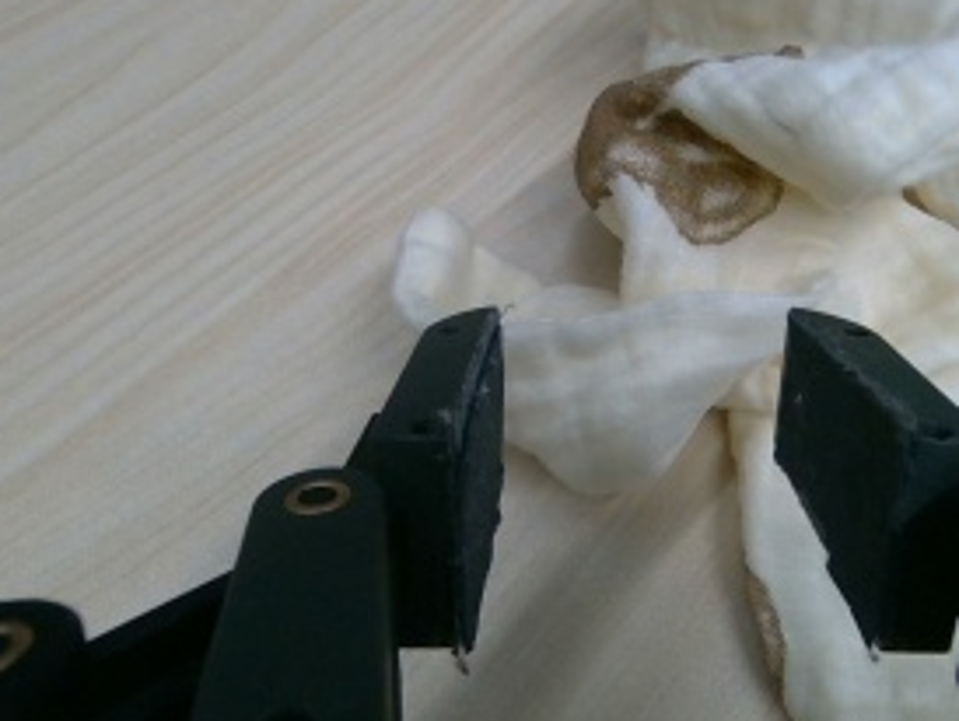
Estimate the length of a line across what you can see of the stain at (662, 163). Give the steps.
Actual size ≈ 3.7 cm
Edge pixels: (607, 88), (721, 243)
Apparent size = √((721 − 607)² + (243 − 88)²) = 192 px
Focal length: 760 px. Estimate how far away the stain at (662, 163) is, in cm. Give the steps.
Depth = focal length × actual size / apparent size = 760 × 3.7 / 192 = 14.6 cm
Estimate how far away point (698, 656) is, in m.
0.129
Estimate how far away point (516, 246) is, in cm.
17.2
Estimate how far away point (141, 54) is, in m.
0.199
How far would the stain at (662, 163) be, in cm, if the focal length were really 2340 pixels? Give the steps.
Depth = focal length × actual size / apparent size = 2340 × 3.7 / 192 = 45.1 cm
